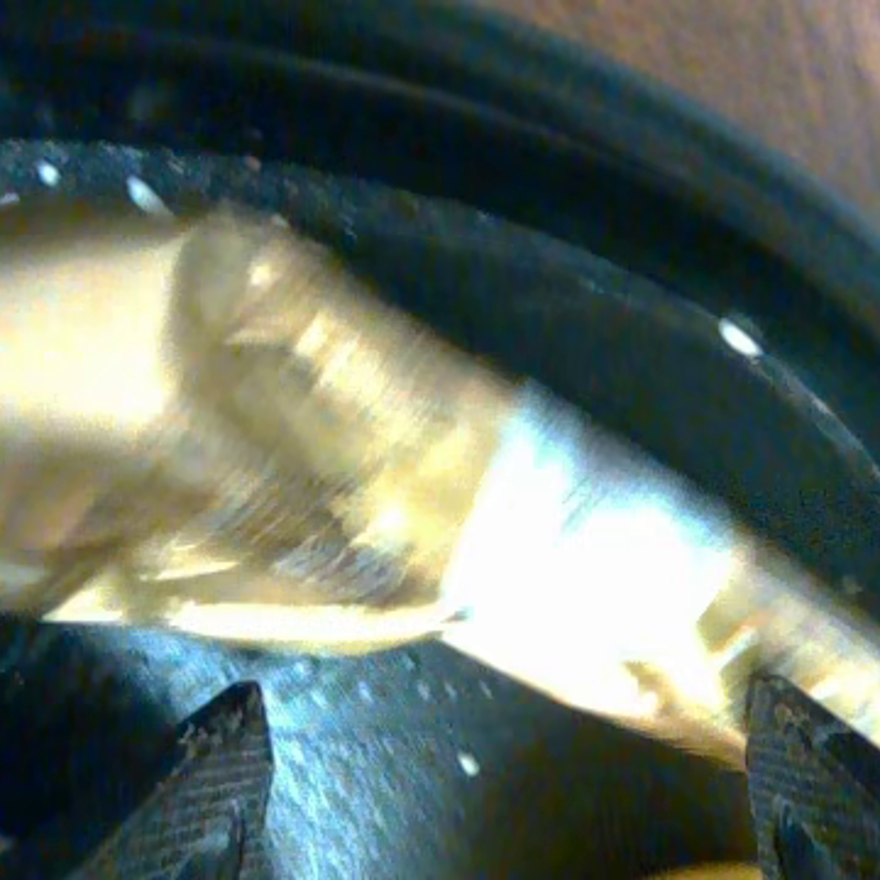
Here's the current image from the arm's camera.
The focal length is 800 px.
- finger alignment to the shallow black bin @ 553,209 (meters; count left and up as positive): (-0.006, 0.055)
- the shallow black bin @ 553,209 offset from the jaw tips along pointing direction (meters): 0.028
